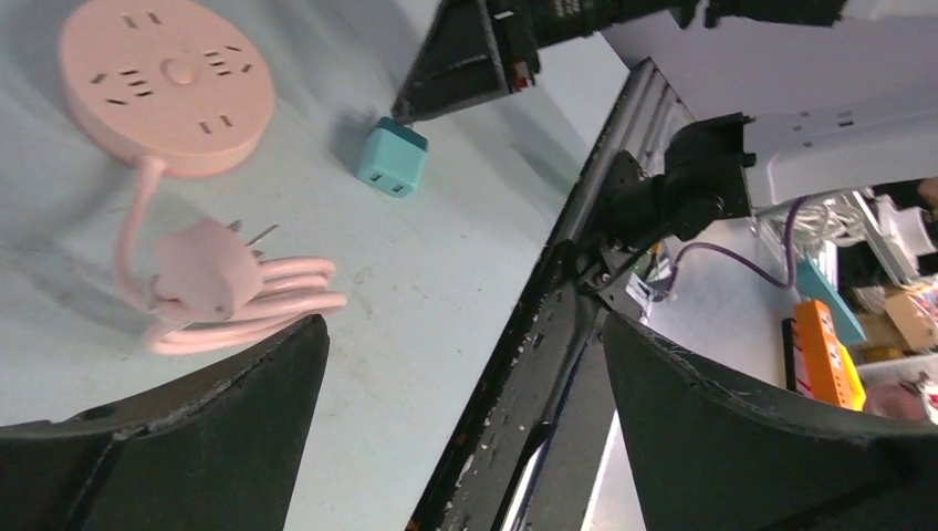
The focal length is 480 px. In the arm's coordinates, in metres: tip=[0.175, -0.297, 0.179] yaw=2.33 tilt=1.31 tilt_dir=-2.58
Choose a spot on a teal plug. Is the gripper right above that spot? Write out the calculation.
Teal plug: at (388, 172)
Spot straight below the gripper: (299, 381)
Offset right in the picture: about 0.037 m
Offset up in the picture: about 0.143 m
Picture right, in the arm's axes = (cos(yaw), sin(yaw)) = (cos(2.33), sin(2.33)) = (-0.688, 0.725)
Picture up, in the arm's axes = (-sin(yaw), cos(yaw)) = (-0.725, -0.688)
Move = offset right * picture right + offset up * picture up = 0.037 * (-0.688, 0.725) + 0.143 * (-0.725, -0.688) = (-0.129, -0.072) m
New position = tip + move = (0.175, -0.297) + (-0.129, -0.072) = (0.046, -0.369) m
Distance to move = sqrt((-0.129)^2 + (-0.072)^2) = 0.148 m
Lined up (within 0.02 m)? 0.148 >= 0.02, so no
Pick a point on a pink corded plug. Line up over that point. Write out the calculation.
Pink corded plug: at (222, 298)
Spot straight below the gripper: (299, 381)
Offset right in the picture: about -0.062 m
Offset up in the picture: about 0.012 m
Picture right, in the arm's axes = (cos(yaw), sin(yaw)) = (cos(2.33), sin(2.33)) = (-0.688, 0.725)
Picture up, in the arm's axes = (-sin(yaw), cos(yaw)) = (-0.725, -0.688)
Move = offset right * picture right + offset up * picture up = -0.062 * (-0.688, 0.725) + 0.012 * (-0.725, -0.688) = (0.034, -0.053) m
New position = tip + move = (0.175, -0.297) + (0.034, -0.053) = (0.209, -0.350) m
Distance to move = sqrt(0.034^2 + (-0.053)^2) = 0.063 m
Lined up already (within 0.02 m)? 0.063 >= 0.02, so no
